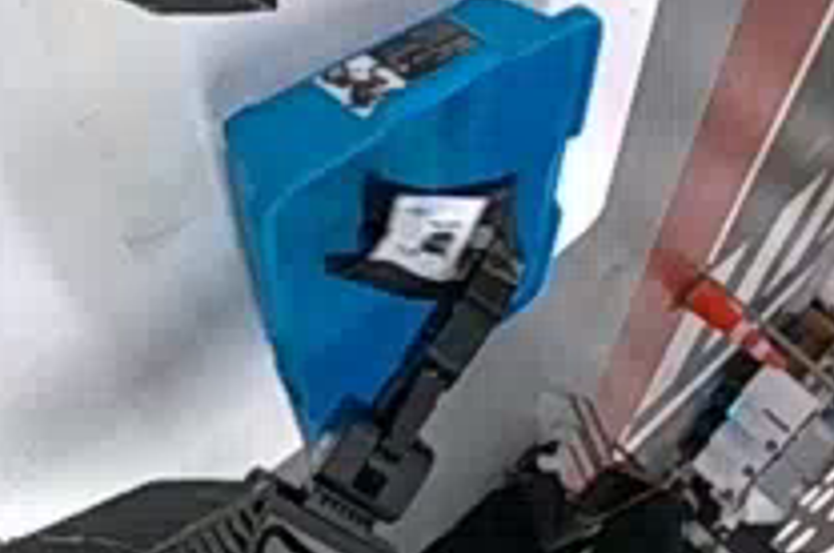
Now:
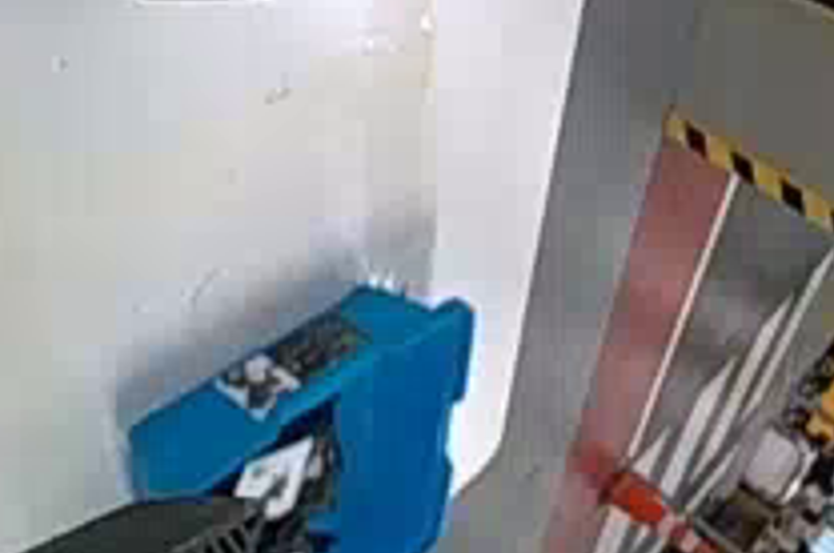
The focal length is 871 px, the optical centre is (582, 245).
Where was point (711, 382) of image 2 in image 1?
[796, 197]
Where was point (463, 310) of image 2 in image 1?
[590, 20]
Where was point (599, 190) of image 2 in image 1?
out of view
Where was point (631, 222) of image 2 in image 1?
[733, 17]
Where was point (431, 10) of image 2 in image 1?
out of view
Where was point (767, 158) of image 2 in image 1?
out of view
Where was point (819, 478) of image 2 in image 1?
out of view
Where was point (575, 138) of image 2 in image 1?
out of view
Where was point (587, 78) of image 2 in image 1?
out of view
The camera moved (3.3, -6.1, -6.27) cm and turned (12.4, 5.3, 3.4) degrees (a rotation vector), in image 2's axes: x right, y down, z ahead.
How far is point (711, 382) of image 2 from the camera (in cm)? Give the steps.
Same point in image 1: (796, 197)
Lens distortion: small
Corrected for the turn = (796, 197) rotated by (-12.4, -5.3, -3.4) degrees = (716, 376)
Shift in y = 376 - 382 = -6 px, too small to triangulate
Depth by eye: about 599.7 cm
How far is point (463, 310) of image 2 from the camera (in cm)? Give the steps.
Same point in image 1: (590, 20)
Lens distortion: small
Corrected for the turn = (590, 20) rotated by (-12.4, -5.3, -3.4) degrees = (502, 215)
Shift in y = 215 - 310 = -95 px
Pixels from centre = 215 - 245 = -30 px
Depth = (focal length * move down - pixels from centre * move ahead) / shift = (871 * (-6.1) - (-30) * (-6.27)) / (-95) = (-5313.1 - 188.1) / (-95) = -5501.2 / (-95) = 57.9 cm
